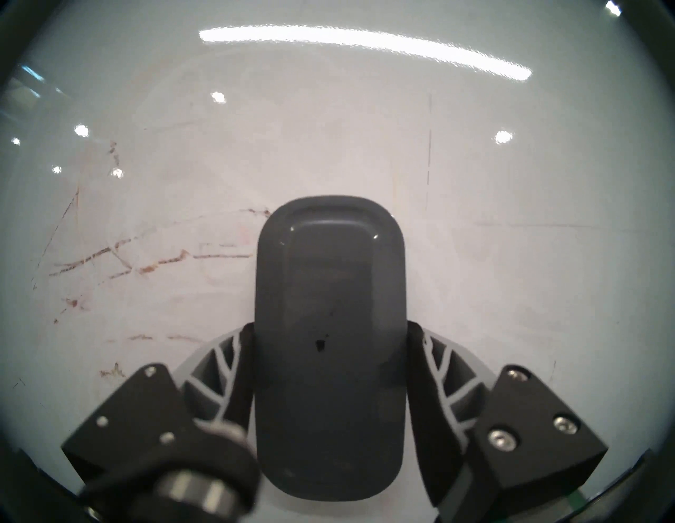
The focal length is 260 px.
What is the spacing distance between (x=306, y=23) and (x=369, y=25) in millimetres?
40

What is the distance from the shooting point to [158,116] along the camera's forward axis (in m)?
0.139

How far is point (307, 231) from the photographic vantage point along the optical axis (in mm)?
93

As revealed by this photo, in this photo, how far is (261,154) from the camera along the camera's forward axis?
0.435 feet

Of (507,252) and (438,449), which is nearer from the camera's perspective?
(438,449)

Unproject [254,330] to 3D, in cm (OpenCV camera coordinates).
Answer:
(-3.1, 2.8, 9.8)

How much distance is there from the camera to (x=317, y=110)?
13.4 centimetres

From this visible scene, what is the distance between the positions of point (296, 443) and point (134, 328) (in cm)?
10.5

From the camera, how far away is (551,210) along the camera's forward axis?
0.122 metres

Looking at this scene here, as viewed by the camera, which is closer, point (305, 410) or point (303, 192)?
point (305, 410)

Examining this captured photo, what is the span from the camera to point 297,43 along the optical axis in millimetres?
141

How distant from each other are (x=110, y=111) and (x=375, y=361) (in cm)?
22.7

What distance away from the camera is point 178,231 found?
0.426ft

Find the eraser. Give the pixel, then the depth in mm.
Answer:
(330, 328), 94 mm

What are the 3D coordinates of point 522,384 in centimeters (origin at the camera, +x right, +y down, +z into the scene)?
(5.2, 3.5, 6.3)

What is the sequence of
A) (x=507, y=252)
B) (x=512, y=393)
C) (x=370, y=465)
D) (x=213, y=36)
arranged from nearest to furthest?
(x=512, y=393) → (x=370, y=465) → (x=507, y=252) → (x=213, y=36)

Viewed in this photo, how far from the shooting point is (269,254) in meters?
0.095

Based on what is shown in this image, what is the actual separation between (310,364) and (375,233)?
54 mm
